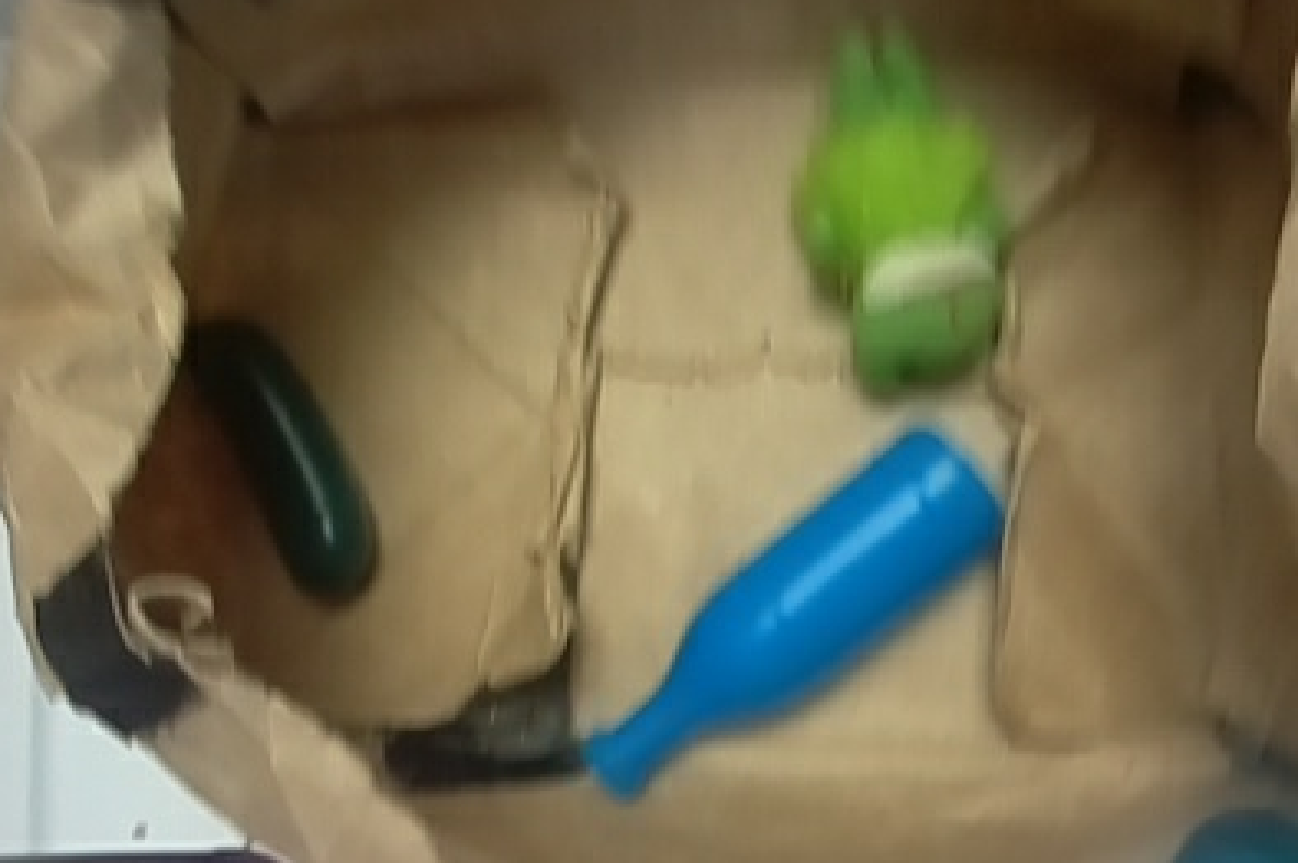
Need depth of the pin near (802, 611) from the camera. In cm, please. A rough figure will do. 25
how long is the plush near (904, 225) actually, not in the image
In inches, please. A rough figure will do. 3
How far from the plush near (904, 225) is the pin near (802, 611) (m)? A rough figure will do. 0.09
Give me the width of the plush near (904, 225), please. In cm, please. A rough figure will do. 5
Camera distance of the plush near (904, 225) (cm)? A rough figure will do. 25
